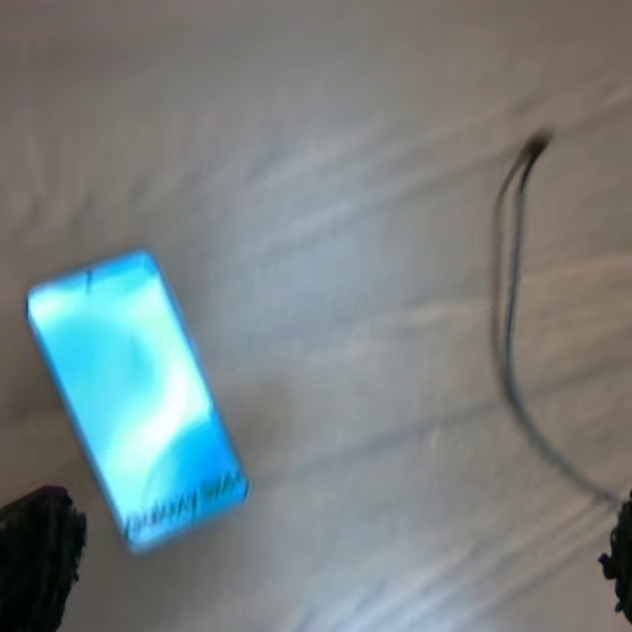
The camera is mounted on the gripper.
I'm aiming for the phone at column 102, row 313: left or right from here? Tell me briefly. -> Going by the photo, left.
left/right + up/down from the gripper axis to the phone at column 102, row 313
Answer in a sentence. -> You'd move 0.141 meters to the left and 0.066 meters down.
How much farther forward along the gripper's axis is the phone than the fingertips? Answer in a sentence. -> It's 0.215 meters.
